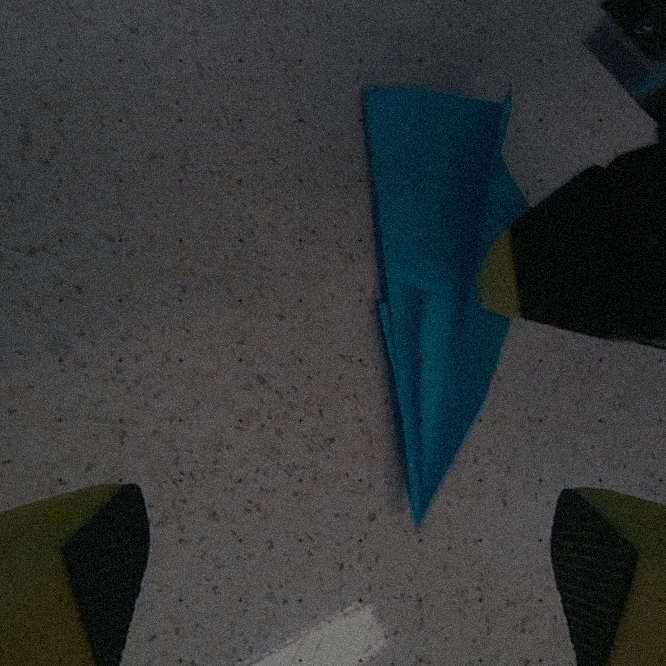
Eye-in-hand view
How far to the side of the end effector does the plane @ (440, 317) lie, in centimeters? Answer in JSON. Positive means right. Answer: {"right_cm": 4.2}
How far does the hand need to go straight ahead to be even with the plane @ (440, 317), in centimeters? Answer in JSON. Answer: {"value_cm": 17.5}
